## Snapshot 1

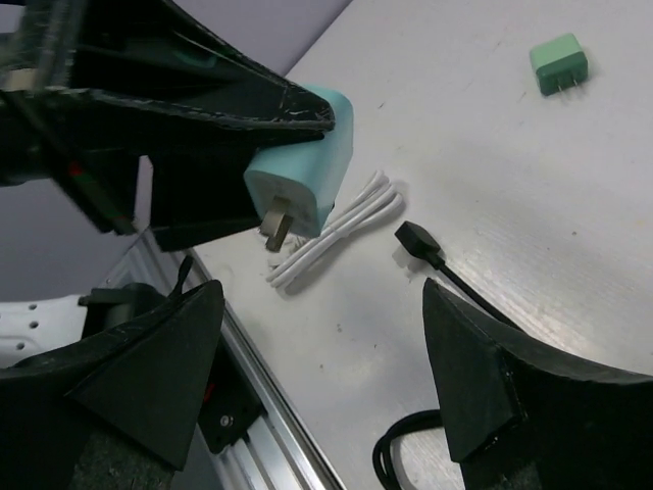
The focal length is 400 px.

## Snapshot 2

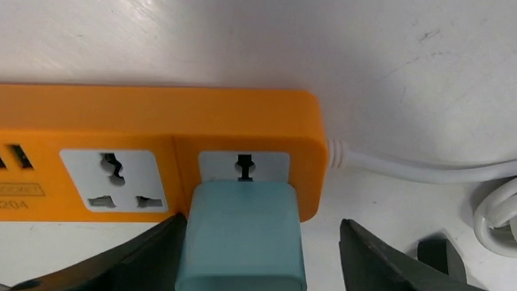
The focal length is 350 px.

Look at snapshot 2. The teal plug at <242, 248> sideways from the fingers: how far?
0.4 centimeters to the left
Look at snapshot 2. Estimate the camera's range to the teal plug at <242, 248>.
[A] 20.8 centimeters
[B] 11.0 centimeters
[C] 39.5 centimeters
[B] 11.0 centimeters
